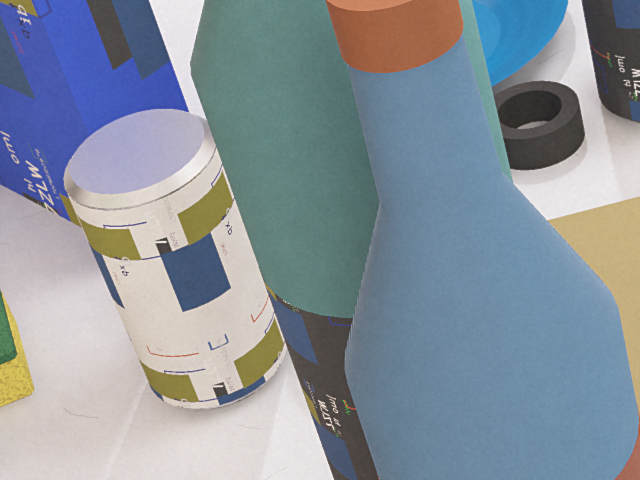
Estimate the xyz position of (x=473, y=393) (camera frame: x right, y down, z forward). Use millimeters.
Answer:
(39, 39, 429)

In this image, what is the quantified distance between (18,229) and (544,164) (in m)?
0.280

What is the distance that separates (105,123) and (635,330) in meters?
0.283

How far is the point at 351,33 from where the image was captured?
0.390 metres

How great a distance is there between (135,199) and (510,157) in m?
0.225

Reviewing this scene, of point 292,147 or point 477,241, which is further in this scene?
point 292,147

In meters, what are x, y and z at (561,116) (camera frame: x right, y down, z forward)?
(0.117, -0.060, 0.822)

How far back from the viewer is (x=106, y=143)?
0.710m

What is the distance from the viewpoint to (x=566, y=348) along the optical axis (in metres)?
0.433

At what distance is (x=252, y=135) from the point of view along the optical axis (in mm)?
496

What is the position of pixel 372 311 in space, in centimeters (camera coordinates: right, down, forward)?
(1.4, 1.9, 44.1)

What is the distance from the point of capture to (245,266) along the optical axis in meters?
0.720

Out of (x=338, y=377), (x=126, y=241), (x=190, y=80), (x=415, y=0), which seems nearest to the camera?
(x=415, y=0)

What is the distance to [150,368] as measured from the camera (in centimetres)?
74.2

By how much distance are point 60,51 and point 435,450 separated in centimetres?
39.6

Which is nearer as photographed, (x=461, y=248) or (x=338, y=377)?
(x=461, y=248)

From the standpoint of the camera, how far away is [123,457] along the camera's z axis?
0.740 meters

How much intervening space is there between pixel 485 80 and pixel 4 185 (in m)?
0.472

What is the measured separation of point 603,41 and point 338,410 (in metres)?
0.314

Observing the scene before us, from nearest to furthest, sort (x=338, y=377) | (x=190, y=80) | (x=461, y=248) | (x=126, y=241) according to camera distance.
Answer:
(x=461, y=248)
(x=338, y=377)
(x=126, y=241)
(x=190, y=80)

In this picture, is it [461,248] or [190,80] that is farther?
[190,80]

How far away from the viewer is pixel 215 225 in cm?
69.8

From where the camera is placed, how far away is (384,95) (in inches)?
15.67
